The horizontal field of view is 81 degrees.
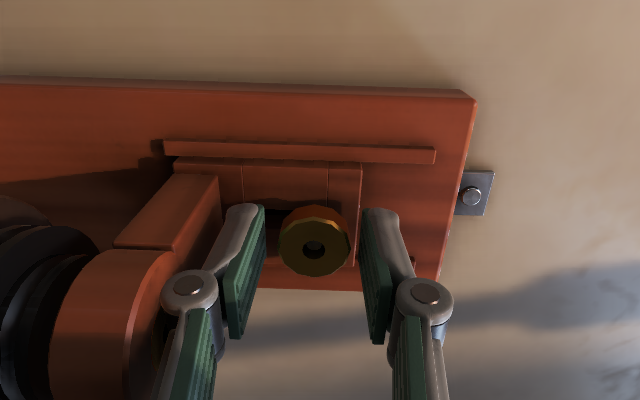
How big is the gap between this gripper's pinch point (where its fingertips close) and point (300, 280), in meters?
0.057

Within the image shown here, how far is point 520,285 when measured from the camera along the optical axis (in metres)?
0.214

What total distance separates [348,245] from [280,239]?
2.5 centimetres

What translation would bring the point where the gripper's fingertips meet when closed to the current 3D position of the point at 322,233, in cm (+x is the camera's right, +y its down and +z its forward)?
(0.4, -0.7, 0.1)

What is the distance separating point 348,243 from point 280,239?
0.99 inches

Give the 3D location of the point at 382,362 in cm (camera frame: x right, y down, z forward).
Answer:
(4.1, 10.8, 24.8)

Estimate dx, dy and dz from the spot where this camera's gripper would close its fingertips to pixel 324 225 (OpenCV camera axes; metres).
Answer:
(0.005, -0.010, -0.001)

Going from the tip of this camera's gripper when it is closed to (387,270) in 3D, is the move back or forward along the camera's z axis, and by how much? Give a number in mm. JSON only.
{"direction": "back", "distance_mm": 26}

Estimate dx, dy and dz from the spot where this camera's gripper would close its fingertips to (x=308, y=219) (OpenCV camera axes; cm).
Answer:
(-0.1, -1.3, -0.1)

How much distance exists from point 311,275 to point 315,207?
2.7 cm

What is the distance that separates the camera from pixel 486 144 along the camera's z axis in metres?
0.175

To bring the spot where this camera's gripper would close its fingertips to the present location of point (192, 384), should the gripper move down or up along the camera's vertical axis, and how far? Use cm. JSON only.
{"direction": "down", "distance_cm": 1.9}

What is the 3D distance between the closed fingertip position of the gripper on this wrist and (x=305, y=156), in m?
0.040

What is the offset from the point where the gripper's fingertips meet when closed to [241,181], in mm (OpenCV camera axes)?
(-28, -27, 14)

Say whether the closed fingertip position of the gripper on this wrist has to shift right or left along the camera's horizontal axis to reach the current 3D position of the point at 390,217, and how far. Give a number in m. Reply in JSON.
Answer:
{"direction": "right", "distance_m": 0.028}

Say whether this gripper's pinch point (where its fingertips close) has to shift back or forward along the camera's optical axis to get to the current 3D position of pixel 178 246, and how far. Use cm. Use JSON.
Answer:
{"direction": "back", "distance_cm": 2.6}

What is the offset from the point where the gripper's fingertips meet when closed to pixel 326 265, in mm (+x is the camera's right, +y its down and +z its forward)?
(6, 5, 8)

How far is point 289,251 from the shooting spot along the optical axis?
0.460 feet

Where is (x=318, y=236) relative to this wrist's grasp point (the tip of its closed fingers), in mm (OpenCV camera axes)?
(3, -6, 2)

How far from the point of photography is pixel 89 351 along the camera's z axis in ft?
0.269
